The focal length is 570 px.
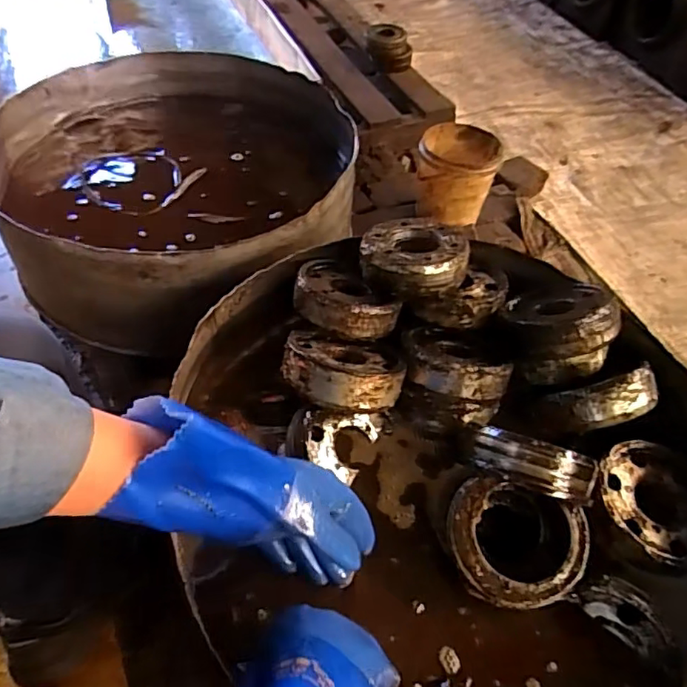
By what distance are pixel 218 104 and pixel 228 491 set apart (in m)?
0.802

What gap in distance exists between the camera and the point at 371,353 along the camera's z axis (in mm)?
592

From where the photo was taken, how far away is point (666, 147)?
1.348 m

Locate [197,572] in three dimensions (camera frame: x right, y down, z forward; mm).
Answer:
(-138, 216, 531)

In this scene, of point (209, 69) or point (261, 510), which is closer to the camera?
point (261, 510)

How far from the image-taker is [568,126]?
4.499ft

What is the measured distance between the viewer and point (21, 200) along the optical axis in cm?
78.1

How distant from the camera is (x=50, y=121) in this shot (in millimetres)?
915

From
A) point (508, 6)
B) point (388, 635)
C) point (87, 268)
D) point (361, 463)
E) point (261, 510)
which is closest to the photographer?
point (261, 510)

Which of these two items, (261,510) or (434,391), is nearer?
(261,510)

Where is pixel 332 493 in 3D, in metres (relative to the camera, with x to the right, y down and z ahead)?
(-0.009, 0.126, 0.477)

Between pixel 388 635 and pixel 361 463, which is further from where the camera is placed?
pixel 361 463

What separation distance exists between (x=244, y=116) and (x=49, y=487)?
0.819m

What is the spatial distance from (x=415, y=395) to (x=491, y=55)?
1271mm

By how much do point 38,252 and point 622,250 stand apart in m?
1.052

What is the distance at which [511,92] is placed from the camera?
1457 millimetres

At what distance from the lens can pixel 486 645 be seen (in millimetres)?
469

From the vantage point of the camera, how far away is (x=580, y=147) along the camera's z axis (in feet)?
4.397

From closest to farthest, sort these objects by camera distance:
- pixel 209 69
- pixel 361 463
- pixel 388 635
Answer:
pixel 388 635 → pixel 361 463 → pixel 209 69

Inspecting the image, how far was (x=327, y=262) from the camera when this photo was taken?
66.4 cm

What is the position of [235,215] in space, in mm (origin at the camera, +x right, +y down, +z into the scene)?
(-155, -184, 813)

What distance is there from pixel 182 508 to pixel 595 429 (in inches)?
15.79

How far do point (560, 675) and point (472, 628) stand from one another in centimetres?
7.5
